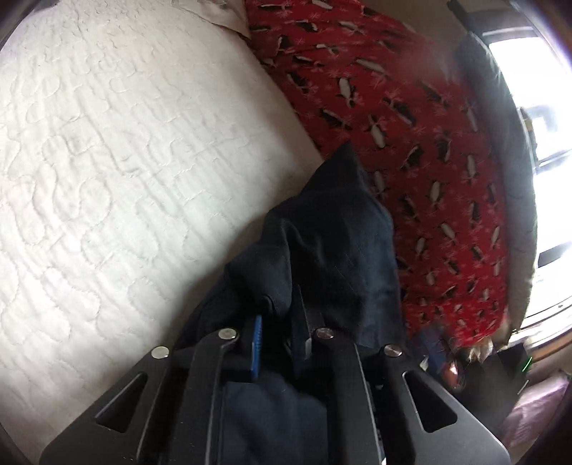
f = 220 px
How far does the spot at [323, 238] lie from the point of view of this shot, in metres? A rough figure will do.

0.15 meters

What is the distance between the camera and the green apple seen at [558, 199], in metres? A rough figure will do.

not in frame

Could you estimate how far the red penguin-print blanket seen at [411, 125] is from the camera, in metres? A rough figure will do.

0.25 meters

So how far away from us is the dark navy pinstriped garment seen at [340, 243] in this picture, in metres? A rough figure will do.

0.14 meters

